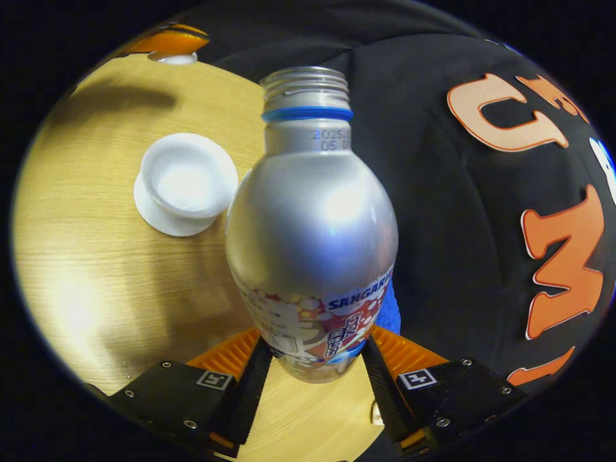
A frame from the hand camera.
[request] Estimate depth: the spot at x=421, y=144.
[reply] 40.9 cm
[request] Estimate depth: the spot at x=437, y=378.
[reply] 5.8 cm
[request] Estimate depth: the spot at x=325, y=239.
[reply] 6.5 cm
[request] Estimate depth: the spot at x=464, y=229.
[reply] 37.6 cm
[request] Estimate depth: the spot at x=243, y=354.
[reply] 9.5 cm
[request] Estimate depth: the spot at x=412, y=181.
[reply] 43.2 cm
